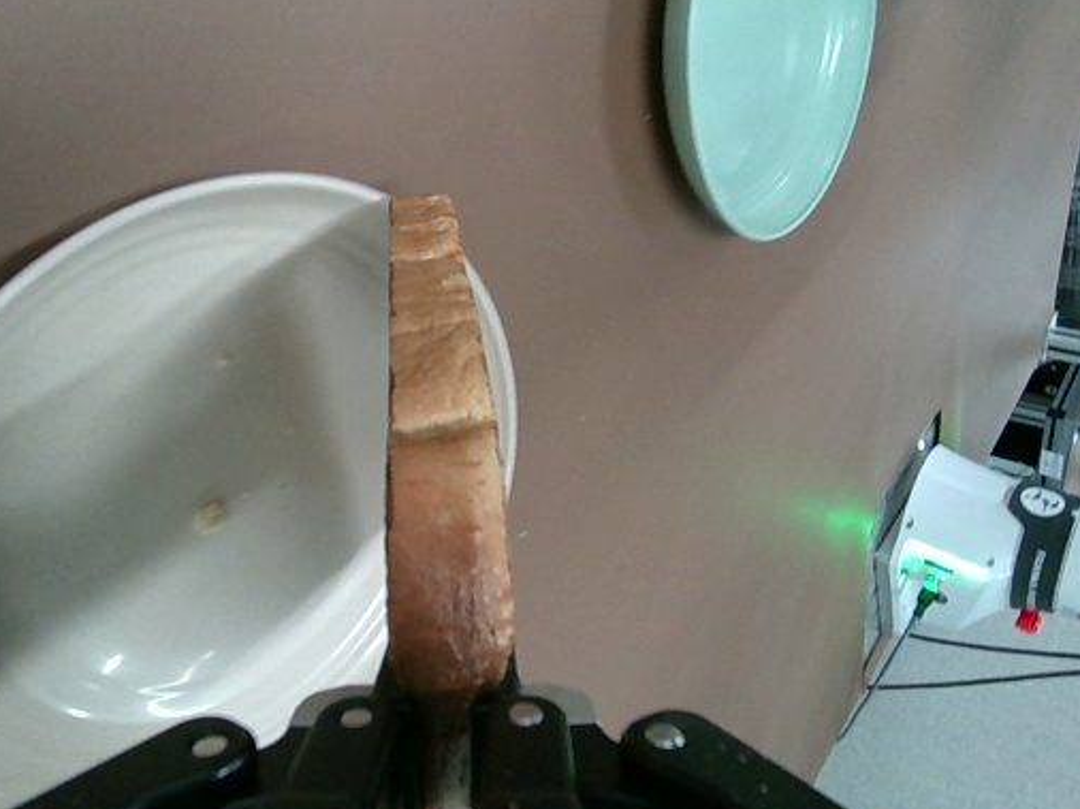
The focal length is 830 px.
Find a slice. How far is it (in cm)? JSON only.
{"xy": [442, 457], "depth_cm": 12.7}
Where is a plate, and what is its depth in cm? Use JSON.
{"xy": [52, 524], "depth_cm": 20.5}
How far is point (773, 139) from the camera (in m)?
0.432
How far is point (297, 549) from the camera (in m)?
0.254
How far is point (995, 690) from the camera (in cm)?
109.4
